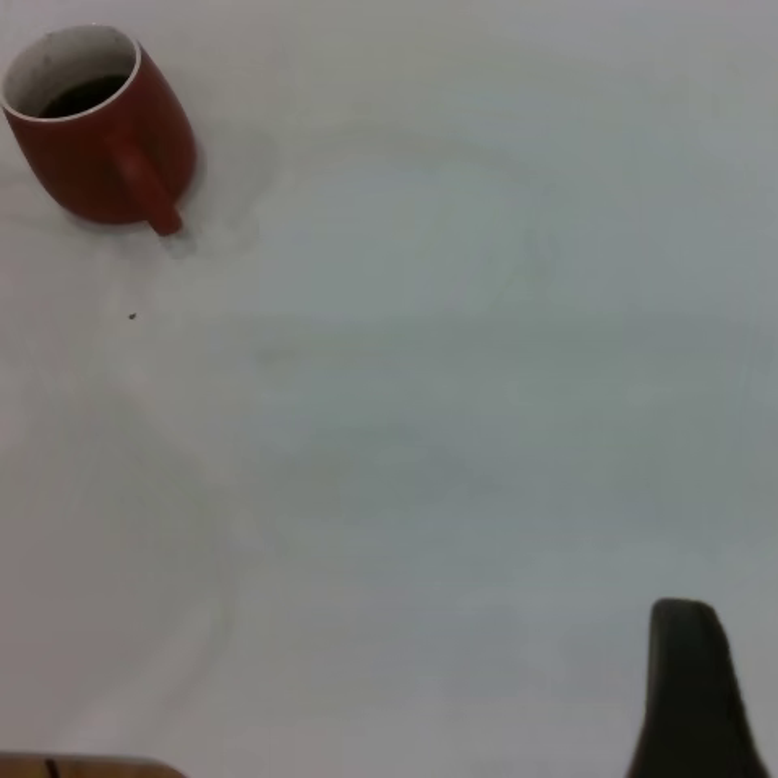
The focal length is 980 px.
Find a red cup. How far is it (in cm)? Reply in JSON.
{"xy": [98, 140], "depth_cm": 54.2}
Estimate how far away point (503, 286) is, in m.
0.578
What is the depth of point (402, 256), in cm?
59.1
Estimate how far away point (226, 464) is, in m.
0.528
